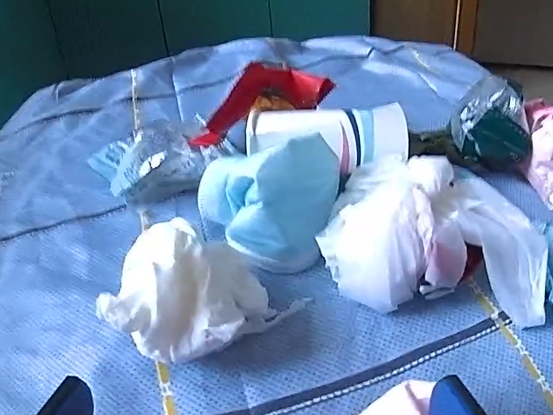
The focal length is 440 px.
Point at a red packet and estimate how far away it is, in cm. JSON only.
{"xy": [270, 94], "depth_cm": 25.1}
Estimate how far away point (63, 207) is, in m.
0.287
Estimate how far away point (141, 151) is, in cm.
26.6
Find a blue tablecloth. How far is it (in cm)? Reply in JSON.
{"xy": [6, 259], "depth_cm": 25.3}
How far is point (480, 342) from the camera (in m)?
0.184
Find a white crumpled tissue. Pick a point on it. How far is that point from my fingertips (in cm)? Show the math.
Where the fingertips would meet: at (259, 375), depth ≈ 13.1 cm
White crumpled tissue: at (184, 295), depth ≈ 16.0 cm
Ahead = object depth - fingertip depth = 16.0 - 13.1 = 2.9 cm
Right of the fingertips ≈ -2.7 cm
Down from the fingertips ≈ -2.2 cm
Total distance = √(ahead² + right² + down²) = √(2.9² + (-2.7)² + (-2.2)²) = 4.5 cm
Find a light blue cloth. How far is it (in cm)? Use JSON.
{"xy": [270, 202], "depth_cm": 19.3}
